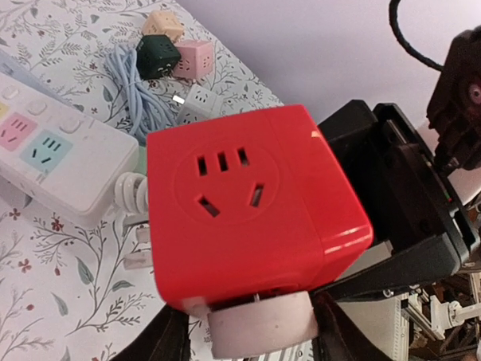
If this image were displayed mirrored, would the white power strip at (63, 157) show up on the left or right half?
Options: left | right
right
If the image were rotated 180 degrees, which side of the white power strip would the plug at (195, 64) be on, right or left?
Options: right | left
left
After exchanging the positions of the plug and the white power strip, would the camera see the white power strip as the more distant of the two?
Options: no | yes
yes
Cropping in from just one edge, from which edge, bottom or top, would the white power strip survive longer than the plug?
Options: top | bottom
top
Rotating the picture 90 degrees counterclockwise, which would sit farther left, the plug or the white power strip?
Options: the white power strip | the plug
the plug
Is it false that the plug is closer to the camera than the white power strip?
Options: no | yes
yes
